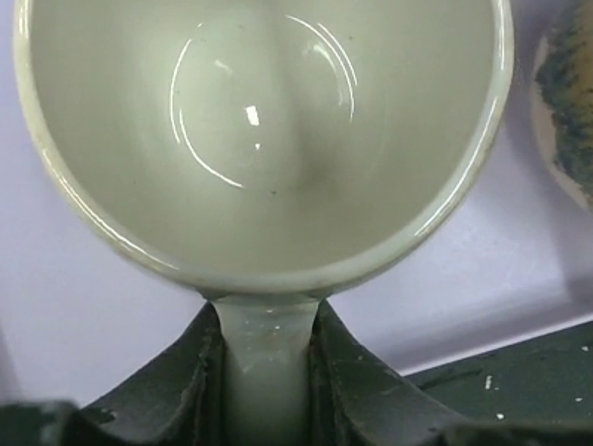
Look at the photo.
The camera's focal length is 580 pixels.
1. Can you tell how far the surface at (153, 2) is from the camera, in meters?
Around 0.129 m.
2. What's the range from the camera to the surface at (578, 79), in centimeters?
Depth: 16.3 cm.
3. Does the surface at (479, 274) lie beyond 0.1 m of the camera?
yes
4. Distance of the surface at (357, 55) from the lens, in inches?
5.7 in, roughly.
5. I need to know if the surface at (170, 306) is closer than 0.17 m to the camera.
no
